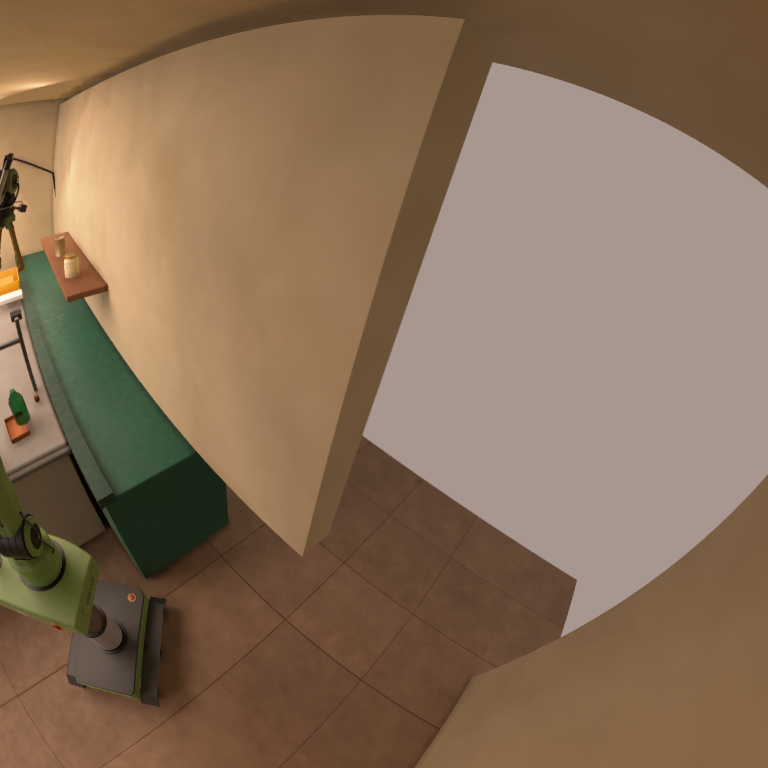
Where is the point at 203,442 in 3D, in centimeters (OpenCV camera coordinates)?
(-76.2, 24.7, 139.8)

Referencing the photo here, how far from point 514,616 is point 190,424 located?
7.678 feet

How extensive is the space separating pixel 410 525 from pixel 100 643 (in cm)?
212.1

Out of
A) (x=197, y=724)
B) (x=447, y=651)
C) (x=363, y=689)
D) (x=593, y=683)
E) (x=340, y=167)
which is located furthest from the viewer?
(x=447, y=651)

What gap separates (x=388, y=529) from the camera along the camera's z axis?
2.440m

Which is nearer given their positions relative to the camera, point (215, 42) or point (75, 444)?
point (215, 42)

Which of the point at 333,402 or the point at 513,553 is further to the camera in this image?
the point at 513,553

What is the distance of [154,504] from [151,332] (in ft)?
2.602

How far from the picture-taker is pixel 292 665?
1504mm

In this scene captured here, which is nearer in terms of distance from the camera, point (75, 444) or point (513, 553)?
point (75, 444)

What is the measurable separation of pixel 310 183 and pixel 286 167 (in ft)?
0.286

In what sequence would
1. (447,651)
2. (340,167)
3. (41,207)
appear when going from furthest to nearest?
1. (41,207)
2. (447,651)
3. (340,167)

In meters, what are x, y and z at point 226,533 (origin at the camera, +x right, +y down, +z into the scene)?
(-1.000, 0.949, 2.036)

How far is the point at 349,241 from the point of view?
2.170 ft

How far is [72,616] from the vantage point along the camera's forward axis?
638mm

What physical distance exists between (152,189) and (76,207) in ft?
5.545

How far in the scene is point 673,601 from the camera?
0.699m

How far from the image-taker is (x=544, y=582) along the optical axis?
2.335 meters

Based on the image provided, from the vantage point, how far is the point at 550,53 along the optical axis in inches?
18.80

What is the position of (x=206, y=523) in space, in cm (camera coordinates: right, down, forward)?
(-104.7, 82.3, 187.0)

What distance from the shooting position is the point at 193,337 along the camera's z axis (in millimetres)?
1141

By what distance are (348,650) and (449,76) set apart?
236.6 cm

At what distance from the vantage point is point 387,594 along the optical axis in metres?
2.025
